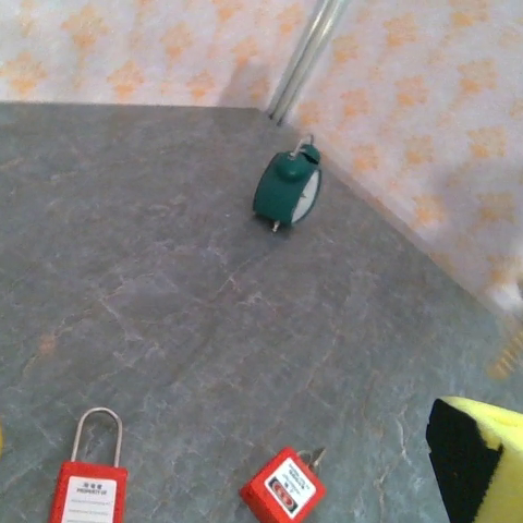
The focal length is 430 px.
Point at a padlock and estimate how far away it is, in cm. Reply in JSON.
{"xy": [90, 490], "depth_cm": 24.1}
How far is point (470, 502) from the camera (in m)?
0.079
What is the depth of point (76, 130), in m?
0.535
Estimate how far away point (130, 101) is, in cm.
63.7
